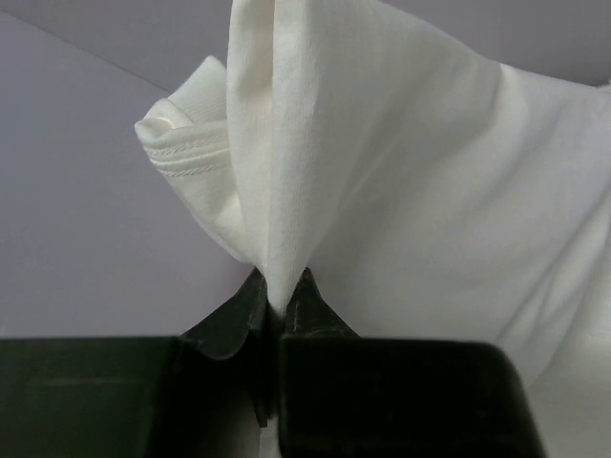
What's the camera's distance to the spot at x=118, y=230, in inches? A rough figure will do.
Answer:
15 inches
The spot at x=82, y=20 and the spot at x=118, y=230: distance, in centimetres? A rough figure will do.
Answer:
19 centimetres
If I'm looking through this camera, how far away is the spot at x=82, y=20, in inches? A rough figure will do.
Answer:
12 inches
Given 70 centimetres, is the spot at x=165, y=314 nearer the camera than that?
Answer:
yes
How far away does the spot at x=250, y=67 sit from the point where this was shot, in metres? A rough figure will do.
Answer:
0.12 metres
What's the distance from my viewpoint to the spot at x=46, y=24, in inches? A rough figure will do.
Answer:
13 inches
